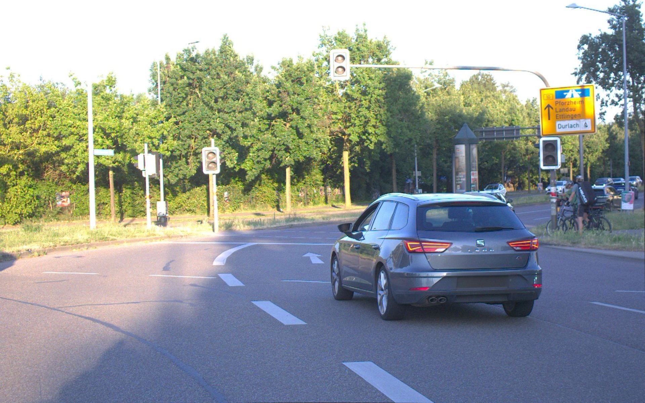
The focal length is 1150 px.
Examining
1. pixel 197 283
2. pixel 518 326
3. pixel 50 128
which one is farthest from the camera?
pixel 50 128

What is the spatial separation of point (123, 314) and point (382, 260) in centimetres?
318

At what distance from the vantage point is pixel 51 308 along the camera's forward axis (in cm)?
1465

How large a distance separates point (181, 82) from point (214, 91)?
12.7 feet

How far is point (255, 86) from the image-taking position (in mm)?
68872

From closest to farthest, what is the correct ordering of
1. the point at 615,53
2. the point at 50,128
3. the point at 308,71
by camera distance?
1. the point at 615,53
2. the point at 50,128
3. the point at 308,71

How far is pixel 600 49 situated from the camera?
56.9 m

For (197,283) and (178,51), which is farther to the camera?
(178,51)

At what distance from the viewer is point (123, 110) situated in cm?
5950

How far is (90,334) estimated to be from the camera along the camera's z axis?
458 inches

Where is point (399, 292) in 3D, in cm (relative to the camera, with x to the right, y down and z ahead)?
(88, 105, 1271)

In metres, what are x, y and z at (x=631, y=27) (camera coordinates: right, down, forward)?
(15.73, -8.55, 58.17)

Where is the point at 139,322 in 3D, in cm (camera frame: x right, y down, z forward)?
(-202, 139, 1288)

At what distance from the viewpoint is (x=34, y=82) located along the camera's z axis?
6051 centimetres

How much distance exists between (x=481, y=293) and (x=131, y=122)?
158ft

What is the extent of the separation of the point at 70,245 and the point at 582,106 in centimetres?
1580

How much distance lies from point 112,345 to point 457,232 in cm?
364

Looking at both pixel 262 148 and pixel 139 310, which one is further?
pixel 262 148

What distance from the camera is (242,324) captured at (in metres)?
12.6

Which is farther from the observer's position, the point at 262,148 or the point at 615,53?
the point at 262,148

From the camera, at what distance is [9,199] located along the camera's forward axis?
2398 inches

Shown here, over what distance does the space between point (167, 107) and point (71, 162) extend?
274 inches

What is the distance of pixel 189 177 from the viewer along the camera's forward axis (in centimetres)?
7575
